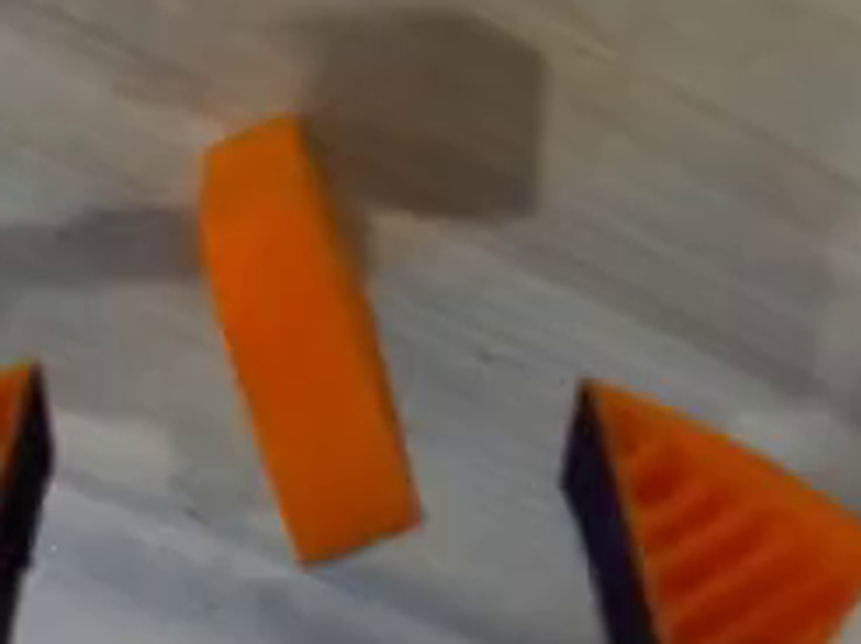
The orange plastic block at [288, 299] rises 88 millimeters from the work surface.
